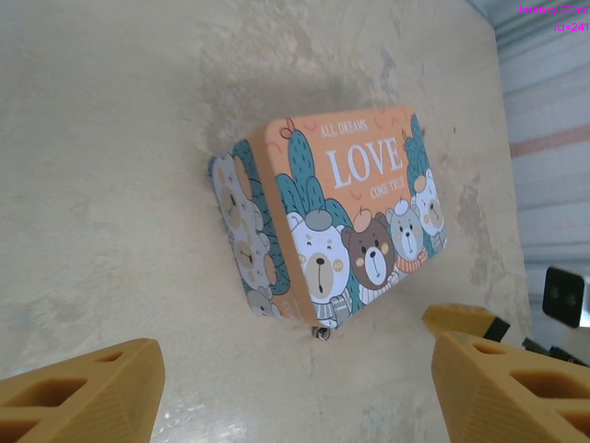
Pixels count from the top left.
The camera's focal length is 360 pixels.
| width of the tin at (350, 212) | 128 millimetres |
